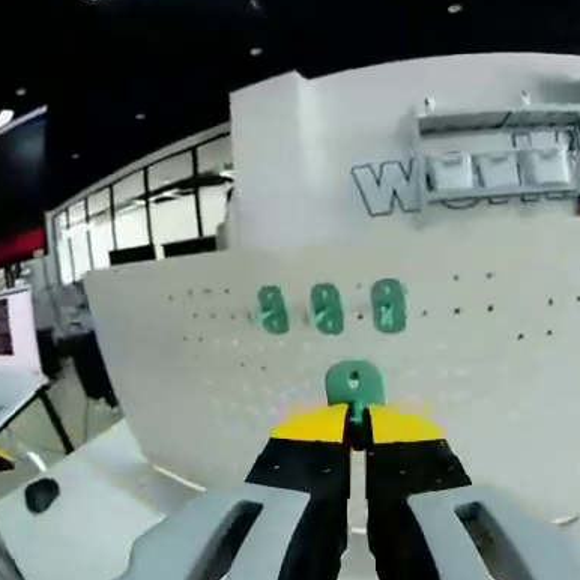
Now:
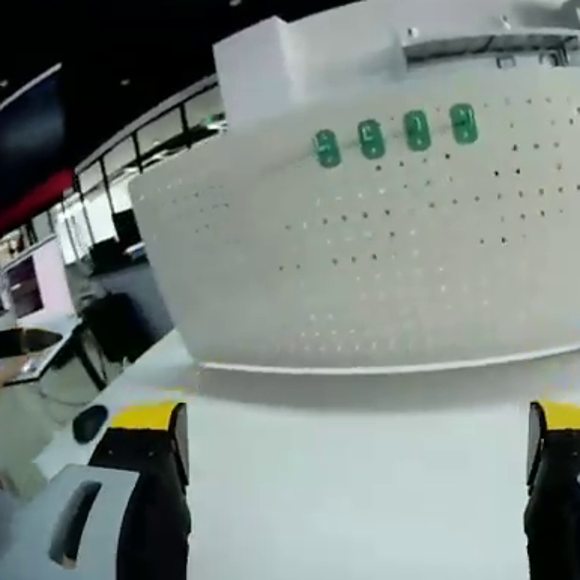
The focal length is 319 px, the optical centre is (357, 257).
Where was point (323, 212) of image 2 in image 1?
[268, 379]
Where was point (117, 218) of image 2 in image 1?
[116, 256]
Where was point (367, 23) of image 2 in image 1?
[385, 89]
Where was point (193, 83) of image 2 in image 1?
[206, 129]
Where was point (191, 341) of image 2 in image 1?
[144, 443]
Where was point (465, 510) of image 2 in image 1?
out of view
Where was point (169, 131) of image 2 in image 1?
[179, 172]
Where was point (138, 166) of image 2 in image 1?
[146, 200]
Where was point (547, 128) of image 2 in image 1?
[570, 308]
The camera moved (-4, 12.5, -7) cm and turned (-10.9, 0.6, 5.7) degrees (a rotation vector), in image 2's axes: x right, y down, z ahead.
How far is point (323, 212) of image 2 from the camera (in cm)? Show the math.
Same point in image 1: (268, 379)
Lens distortion: too large to triangulate
Depth by eye ~ 37.6 cm
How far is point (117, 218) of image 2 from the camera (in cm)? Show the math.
Same point in image 1: (116, 256)
Lens distortion: too large to triangulate
Depth by eye ~ 236.5 cm
